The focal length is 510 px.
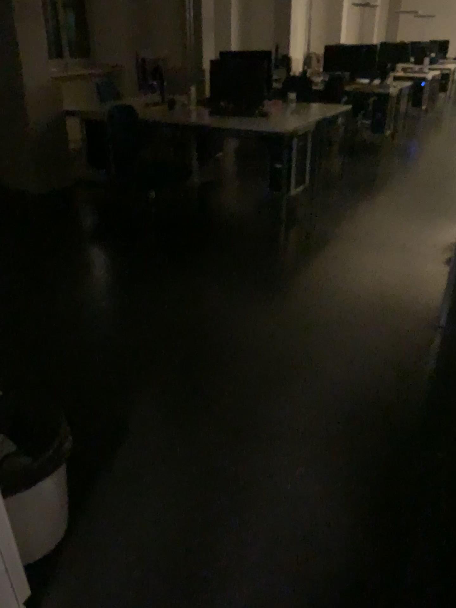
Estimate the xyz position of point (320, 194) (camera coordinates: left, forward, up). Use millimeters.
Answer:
(-860, 4699, 943)

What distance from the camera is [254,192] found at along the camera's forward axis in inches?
190

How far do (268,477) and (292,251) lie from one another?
205 centimetres

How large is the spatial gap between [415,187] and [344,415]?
347cm

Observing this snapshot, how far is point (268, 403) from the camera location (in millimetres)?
2113

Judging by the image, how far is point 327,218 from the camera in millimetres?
4145

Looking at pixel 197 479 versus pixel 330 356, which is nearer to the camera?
pixel 197 479

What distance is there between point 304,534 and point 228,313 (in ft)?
4.65

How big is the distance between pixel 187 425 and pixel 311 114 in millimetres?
3378

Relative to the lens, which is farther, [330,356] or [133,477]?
[330,356]

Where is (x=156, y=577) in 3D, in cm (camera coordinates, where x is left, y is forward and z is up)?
(20, 144, -79)

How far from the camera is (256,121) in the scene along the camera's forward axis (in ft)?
14.1

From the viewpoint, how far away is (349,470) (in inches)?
70.2

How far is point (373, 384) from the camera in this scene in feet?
7.25

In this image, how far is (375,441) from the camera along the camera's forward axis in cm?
191

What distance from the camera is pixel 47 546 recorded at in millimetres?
1485

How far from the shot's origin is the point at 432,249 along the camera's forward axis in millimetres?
3578

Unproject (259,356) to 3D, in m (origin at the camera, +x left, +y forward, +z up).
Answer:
(-0.15, 2.43, -0.28)

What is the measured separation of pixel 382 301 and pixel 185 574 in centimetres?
192

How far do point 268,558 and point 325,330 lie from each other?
4.41 feet
